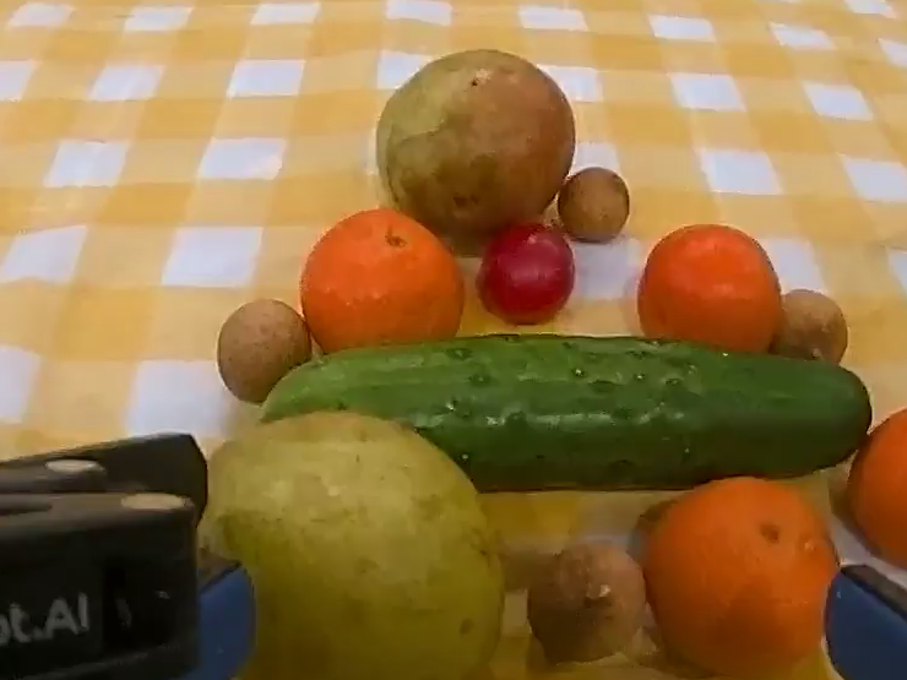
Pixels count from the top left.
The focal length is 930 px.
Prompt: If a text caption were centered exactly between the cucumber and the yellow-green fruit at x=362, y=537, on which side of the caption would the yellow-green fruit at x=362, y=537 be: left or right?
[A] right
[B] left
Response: B

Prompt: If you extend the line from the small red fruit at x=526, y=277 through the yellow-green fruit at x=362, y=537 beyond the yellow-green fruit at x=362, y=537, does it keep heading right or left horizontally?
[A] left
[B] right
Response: A

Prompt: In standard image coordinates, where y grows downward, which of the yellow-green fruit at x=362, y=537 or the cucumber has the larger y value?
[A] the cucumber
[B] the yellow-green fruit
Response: B

